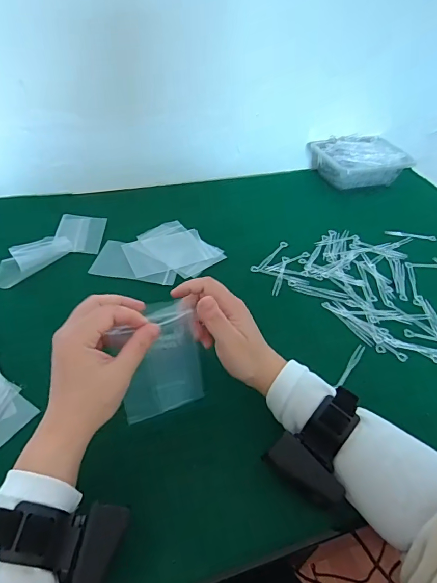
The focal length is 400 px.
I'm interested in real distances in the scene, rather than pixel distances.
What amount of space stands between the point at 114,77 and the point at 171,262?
0.45 meters

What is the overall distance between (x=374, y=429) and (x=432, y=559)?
0.10 meters

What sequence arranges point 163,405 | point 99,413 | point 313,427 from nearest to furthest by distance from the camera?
point 99,413 → point 313,427 → point 163,405

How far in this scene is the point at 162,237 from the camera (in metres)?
0.62

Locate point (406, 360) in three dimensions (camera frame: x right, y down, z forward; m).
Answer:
(0.232, 0.084, 0.494)

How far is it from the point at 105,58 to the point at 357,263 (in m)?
0.62

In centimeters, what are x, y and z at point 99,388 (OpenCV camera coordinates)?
(-9.6, 7.7, 32.1)

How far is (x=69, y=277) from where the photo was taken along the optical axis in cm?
54.6

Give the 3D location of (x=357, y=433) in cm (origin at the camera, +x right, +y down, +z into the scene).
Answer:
(12.2, 12.5, 35.1)

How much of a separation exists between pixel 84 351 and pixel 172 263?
0.28 m

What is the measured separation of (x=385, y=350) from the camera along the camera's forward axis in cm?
49.6

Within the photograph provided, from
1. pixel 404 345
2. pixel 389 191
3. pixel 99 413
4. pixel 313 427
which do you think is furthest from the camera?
pixel 389 191

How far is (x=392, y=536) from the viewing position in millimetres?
326

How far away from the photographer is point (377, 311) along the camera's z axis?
0.54 m

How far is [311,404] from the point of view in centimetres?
36.4

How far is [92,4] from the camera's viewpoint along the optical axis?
28.79 inches

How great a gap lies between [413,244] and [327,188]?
21.4 centimetres

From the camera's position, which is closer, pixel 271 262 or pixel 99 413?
pixel 99 413

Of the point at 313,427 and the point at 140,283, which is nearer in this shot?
the point at 313,427

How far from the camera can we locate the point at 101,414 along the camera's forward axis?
1.051 feet

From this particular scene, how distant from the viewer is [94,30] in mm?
752

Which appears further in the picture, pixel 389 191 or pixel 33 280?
pixel 389 191

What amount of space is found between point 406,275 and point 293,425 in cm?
34.2
